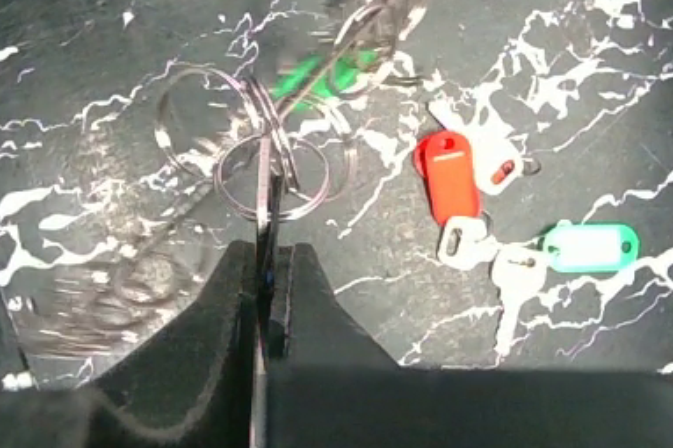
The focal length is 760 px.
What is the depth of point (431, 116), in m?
0.359
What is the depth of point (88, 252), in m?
0.353
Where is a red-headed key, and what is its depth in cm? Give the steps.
Position in the image: (443, 151)
Edge pixels: (438, 132), (454, 214)
Size in pixels = sqrt((454 - 438)^2 + (214 - 132)^2) = 84 px
True size ≈ 3.9 cm
Depth = focal length * true size / size in pixels = 760 * 3.9 / 84 = 35.3 cm
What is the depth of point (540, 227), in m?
0.364
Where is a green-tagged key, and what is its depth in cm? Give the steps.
Position in the image: (587, 248)
Edge pixels: (543, 247), (638, 247)
Size in pixels = 638 - 543 = 95 px
True size ≈ 4.7 cm
Depth = focal length * true size / size in pixels = 760 * 4.7 / 95 = 37.6 cm
